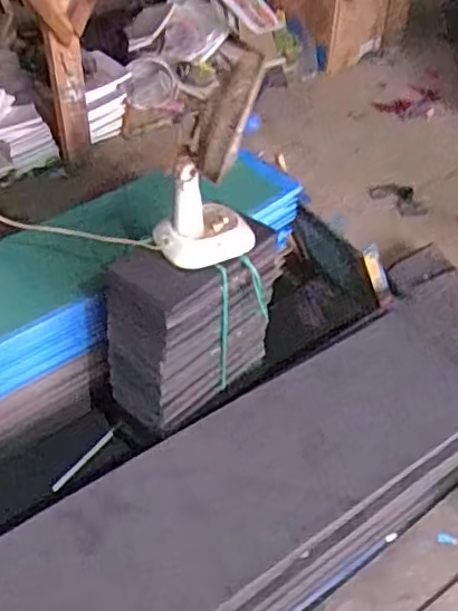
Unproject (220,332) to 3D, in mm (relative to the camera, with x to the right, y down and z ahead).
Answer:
(-15, 47, 1224)

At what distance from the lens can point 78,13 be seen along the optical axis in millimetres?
1726

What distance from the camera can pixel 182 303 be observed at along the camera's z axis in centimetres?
109.2

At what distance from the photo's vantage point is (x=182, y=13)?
7.718 ft

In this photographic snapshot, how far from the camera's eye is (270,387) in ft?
4.281

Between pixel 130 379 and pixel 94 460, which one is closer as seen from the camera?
pixel 130 379

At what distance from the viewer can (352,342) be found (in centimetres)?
141.1

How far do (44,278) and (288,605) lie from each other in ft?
2.462

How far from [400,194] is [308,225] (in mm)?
672

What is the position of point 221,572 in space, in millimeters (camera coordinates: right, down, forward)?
(-12, 405, 1072)

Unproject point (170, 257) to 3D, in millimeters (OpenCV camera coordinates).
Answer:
(-99, -81, 1137)

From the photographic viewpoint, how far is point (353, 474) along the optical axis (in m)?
1.205

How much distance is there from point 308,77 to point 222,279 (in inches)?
62.90

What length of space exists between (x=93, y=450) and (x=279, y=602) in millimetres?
472

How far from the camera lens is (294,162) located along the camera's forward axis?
2.281m

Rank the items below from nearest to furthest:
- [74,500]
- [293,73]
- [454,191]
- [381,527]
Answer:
[74,500] → [381,527] → [454,191] → [293,73]

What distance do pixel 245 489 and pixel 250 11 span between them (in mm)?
1839

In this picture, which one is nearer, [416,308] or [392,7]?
[416,308]

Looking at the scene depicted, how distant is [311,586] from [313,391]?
34.9 cm

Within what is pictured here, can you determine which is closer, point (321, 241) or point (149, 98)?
point (321, 241)

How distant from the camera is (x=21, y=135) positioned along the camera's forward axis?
2.007 meters

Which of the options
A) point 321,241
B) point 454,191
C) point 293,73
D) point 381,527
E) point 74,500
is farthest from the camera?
point 293,73

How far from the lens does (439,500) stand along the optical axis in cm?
147.5
